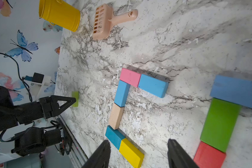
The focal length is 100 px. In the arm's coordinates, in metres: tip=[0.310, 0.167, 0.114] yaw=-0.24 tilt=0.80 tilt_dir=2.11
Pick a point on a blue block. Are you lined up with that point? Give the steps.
Blue block: pixel (246, 95)
Where the gripper would land if lowered straight down: (172, 122)
Error right in the picture ≈ 0.093 m
Error up in the picture ≈ 0.046 m
Picture right, in the arm's axes = (cos(yaw), sin(yaw)) = (cos(-0.24), sin(-0.24)) = (0.971, -0.238)
Picture up, in the arm's axes = (-sin(yaw), cos(yaw)) = (0.238, 0.971)
Move = error right × picture right + error up × picture up = 0.093 × (0.971, -0.238) + 0.046 × (0.238, 0.971) = (0.101, 0.023) m
New position = tip + move = (0.310, 0.167) + (0.101, 0.023) = (0.411, 0.190) m
Length of the move = √(0.101² + 0.023²) = 0.104 m
Lined up (within 0.02 m)? 0.104 ≥ 0.02, so no
